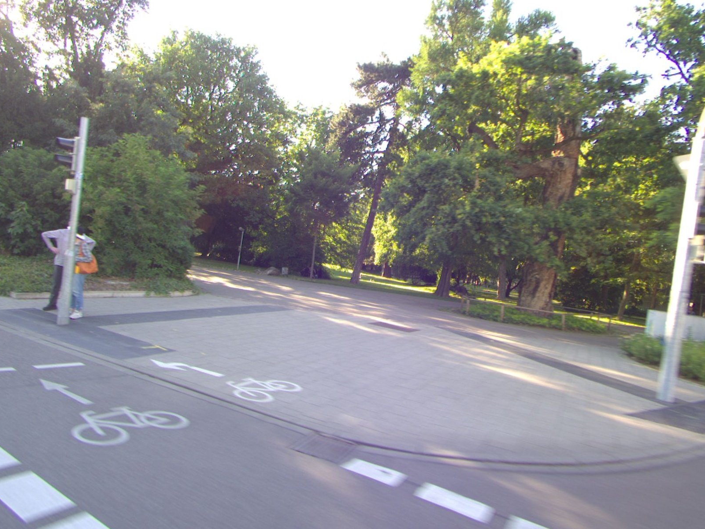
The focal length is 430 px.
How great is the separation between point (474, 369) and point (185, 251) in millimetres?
10268

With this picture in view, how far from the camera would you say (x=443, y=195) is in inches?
821

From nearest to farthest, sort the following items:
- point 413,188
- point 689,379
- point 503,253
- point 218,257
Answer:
point 689,379 < point 503,253 < point 413,188 < point 218,257

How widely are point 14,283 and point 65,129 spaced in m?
7.66

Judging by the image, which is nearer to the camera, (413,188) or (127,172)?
(127,172)

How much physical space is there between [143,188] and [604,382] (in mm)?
12941

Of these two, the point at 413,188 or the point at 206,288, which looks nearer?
the point at 206,288

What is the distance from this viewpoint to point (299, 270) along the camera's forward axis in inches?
1827

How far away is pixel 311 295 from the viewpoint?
1933 cm

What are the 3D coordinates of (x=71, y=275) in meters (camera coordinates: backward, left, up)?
(-7.63, 4.84, -0.19)

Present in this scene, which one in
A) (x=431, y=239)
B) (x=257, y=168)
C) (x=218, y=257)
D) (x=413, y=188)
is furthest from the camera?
(x=218, y=257)

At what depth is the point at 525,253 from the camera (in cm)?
1583

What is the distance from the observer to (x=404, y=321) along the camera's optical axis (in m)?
13.7

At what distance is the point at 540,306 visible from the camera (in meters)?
21.2

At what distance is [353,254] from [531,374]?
42.6 metres

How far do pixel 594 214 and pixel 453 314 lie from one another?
723 cm

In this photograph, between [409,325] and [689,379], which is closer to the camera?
[689,379]

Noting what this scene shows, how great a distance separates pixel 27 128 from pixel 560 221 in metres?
20.0

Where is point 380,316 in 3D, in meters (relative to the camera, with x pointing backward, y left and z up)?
(-14.10, -0.93, -1.63)

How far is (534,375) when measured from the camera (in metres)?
7.79

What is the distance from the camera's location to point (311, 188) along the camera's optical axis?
2947 cm

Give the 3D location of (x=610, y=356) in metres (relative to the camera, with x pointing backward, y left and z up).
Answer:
(-11.43, -6.92, -2.38)

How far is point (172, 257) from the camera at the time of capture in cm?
1404
